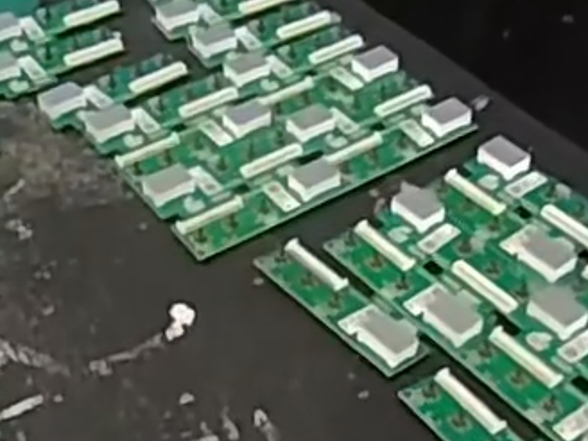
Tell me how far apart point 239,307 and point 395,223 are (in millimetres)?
105

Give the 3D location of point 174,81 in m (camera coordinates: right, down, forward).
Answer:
(-0.077, -0.089, 0.679)

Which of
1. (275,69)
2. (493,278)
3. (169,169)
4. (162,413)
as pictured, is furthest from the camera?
(275,69)

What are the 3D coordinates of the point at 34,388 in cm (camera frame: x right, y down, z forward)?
(-12.5, 8.1, 50.5)

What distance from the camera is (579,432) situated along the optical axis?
0.485 m

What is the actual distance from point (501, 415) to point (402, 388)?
4.7 centimetres

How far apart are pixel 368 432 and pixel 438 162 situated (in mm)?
200

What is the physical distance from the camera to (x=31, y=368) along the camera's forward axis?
51.3 cm

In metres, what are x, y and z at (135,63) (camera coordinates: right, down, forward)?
(-0.104, -0.103, 0.689)

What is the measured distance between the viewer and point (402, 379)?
0.508 metres

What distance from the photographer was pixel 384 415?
0.494 meters

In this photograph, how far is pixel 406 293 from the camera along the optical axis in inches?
21.68

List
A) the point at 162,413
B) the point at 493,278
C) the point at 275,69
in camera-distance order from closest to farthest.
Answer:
1. the point at 162,413
2. the point at 493,278
3. the point at 275,69

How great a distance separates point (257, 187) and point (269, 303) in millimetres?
88

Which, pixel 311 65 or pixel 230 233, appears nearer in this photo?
pixel 230 233

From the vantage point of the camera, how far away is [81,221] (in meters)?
0.589

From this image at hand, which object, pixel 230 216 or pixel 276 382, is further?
pixel 230 216

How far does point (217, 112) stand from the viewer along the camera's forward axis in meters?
0.654

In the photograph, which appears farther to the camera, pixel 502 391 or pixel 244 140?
pixel 244 140

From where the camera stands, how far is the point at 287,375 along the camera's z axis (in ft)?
1.679

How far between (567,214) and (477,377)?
128mm

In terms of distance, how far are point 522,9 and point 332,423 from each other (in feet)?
2.894

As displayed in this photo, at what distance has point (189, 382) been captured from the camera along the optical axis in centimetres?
51.0
